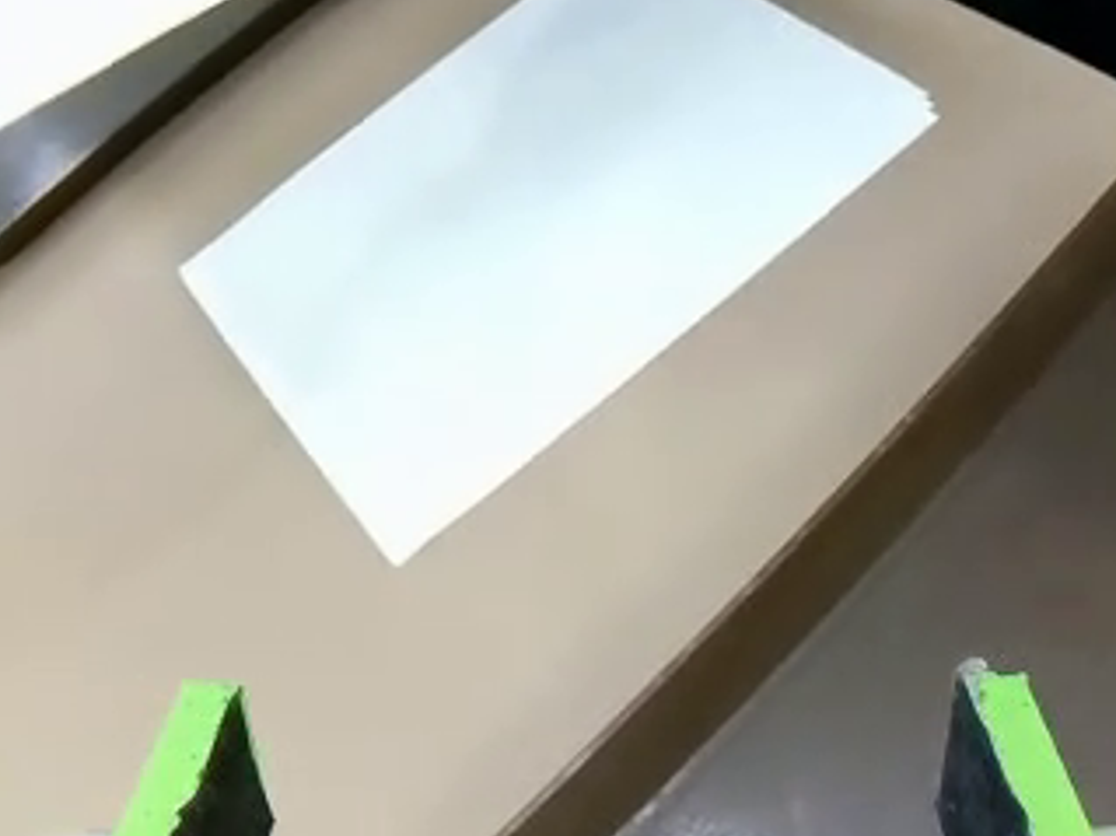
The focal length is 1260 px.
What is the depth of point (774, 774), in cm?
38.9
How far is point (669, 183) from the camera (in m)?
0.545
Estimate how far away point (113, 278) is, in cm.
60.4
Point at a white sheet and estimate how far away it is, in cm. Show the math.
Position in the image: (491, 253)
Opposite edges: (286, 419), (788, 17)
Size in the image = sqrt((788 - 286)**2 + (419 - 17)**2) = 643 px
Real size ~ 29.7 cm
Distance from the camera = focal length * real size / size in the image = 1260 * 29.7 / 643 = 58.2 cm
